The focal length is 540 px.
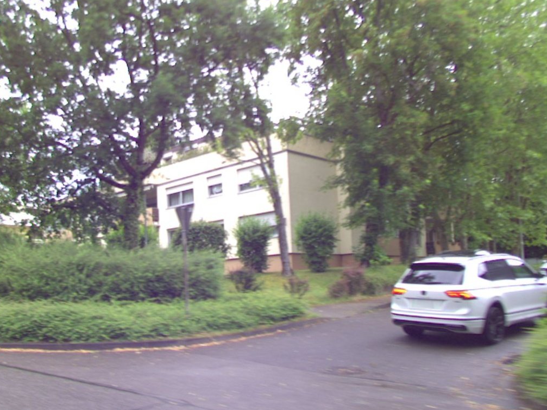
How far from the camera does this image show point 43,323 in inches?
390

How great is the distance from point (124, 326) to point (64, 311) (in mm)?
1262

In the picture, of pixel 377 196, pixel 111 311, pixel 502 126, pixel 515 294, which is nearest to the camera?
pixel 111 311

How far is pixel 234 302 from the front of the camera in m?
14.1

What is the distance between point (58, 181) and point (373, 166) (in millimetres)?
12025

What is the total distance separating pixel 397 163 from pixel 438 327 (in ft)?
41.9

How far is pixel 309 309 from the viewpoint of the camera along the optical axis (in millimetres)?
14505

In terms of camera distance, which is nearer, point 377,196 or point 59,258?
point 59,258

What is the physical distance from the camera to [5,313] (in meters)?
10.2

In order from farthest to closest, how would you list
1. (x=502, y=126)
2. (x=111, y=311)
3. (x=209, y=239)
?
(x=502, y=126), (x=209, y=239), (x=111, y=311)

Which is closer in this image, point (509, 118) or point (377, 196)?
point (377, 196)

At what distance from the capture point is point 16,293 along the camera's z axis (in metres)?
11.8

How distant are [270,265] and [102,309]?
46.9 ft

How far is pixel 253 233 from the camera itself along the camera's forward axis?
964 inches

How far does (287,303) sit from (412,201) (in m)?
13.4

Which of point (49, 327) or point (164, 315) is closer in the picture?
point (49, 327)

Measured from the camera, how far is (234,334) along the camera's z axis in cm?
1177

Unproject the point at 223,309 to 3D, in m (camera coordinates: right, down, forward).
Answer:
(-1.22, 2.47, 13.08)

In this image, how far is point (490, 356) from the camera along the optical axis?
9.85 m

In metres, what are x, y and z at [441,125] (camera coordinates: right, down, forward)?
(6.97, -3.21, 24.76)

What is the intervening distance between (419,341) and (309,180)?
21.8 metres

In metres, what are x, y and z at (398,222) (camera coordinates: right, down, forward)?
(4.83, 0.72, 22.47)

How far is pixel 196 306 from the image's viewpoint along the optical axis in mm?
12796
